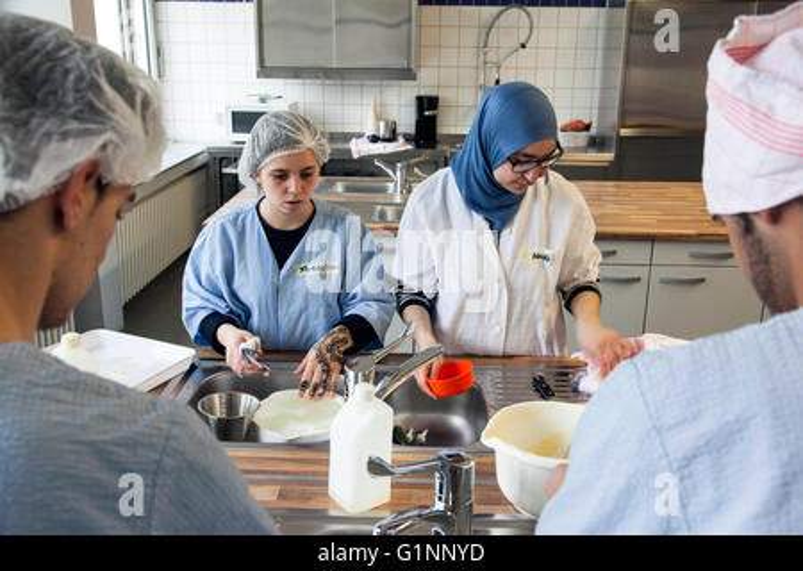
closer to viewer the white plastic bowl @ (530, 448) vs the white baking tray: the white plastic bowl
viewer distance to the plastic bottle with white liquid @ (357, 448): 196cm
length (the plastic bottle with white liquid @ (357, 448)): 22cm
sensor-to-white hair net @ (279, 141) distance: 263cm
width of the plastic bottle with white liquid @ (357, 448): 10cm
